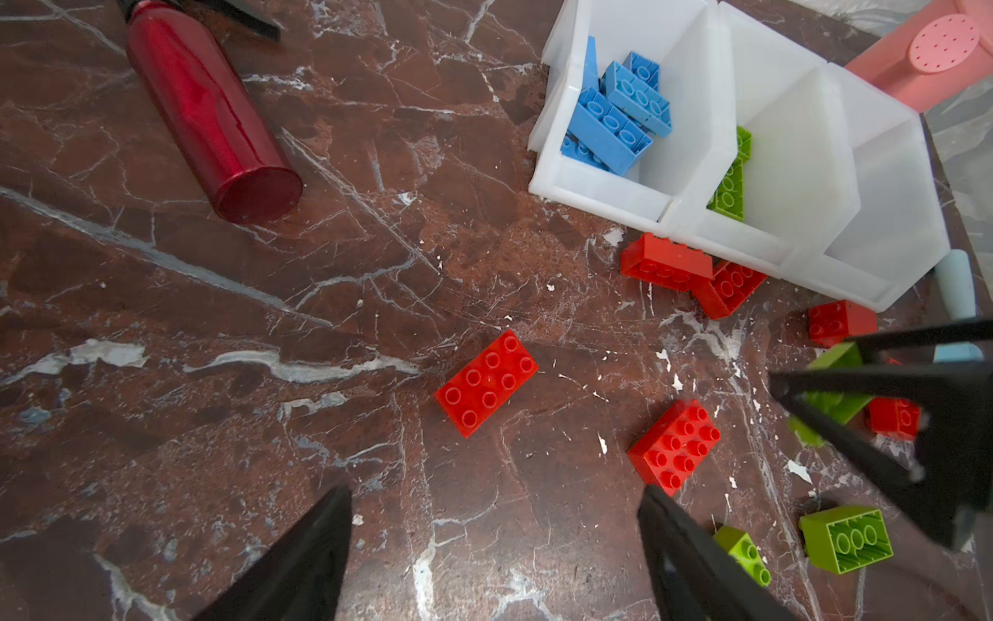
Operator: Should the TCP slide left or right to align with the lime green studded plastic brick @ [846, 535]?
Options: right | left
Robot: right
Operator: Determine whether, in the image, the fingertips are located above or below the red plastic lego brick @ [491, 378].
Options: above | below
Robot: below
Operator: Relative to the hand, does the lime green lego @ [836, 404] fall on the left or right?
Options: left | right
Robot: right
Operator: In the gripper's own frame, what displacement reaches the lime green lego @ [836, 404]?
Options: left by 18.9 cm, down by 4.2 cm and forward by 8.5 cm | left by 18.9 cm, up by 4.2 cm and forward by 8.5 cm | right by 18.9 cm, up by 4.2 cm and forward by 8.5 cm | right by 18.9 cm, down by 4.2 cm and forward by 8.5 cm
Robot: right by 18.9 cm, down by 4.2 cm and forward by 8.5 cm
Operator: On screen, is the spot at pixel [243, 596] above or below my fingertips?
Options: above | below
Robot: below
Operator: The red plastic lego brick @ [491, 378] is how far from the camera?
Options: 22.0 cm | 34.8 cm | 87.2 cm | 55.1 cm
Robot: 22.0 cm
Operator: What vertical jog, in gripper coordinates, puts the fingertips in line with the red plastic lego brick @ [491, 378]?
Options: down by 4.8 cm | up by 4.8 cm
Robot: down by 4.8 cm
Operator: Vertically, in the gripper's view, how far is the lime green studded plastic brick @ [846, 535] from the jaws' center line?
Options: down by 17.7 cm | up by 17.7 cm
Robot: down by 17.7 cm
